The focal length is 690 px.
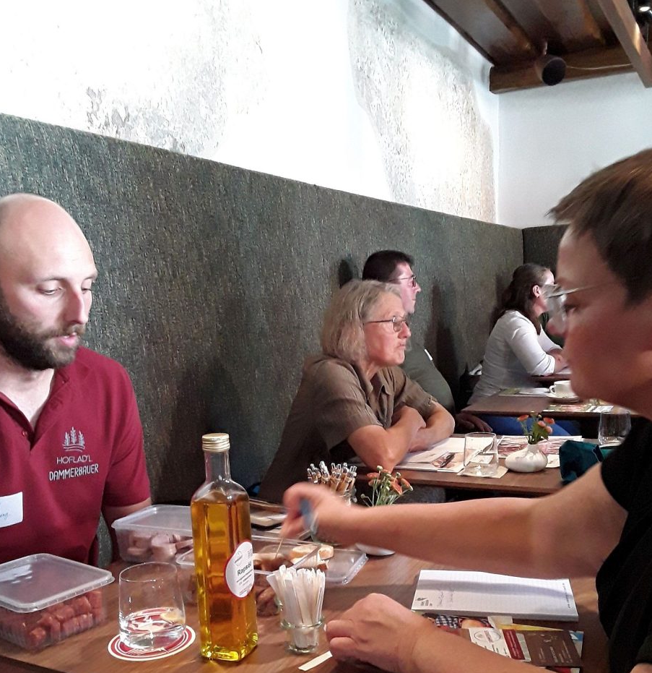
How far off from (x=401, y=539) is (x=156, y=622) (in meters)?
0.43

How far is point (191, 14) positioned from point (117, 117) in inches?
22.9

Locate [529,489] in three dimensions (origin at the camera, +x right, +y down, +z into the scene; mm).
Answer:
(560, 421, 1909)

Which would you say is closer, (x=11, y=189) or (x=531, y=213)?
(x=11, y=189)

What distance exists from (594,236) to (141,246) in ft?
5.11

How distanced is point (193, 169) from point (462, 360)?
326 centimetres

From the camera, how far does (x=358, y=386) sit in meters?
2.42

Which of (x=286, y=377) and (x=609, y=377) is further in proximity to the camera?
(x=286, y=377)

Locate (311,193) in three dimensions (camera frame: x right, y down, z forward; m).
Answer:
(-0.06, -0.64, 3.09)

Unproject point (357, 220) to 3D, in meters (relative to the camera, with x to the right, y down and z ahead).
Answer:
(0.16, -0.59, 3.53)

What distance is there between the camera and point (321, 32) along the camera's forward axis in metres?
3.43

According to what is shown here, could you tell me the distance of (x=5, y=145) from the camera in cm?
170

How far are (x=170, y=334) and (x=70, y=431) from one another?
768mm

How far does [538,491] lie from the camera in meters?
1.90

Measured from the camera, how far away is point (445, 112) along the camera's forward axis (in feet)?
17.2

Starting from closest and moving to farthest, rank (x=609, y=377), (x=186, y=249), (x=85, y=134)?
(x=609, y=377) → (x=85, y=134) → (x=186, y=249)

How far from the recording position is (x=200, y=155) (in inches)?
102

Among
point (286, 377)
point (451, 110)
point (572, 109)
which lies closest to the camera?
point (286, 377)

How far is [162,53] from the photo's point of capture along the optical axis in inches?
93.2

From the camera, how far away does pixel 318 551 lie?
1178 mm

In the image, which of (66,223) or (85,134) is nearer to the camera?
(66,223)

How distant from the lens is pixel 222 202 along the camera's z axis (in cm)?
250

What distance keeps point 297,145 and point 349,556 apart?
2332 mm
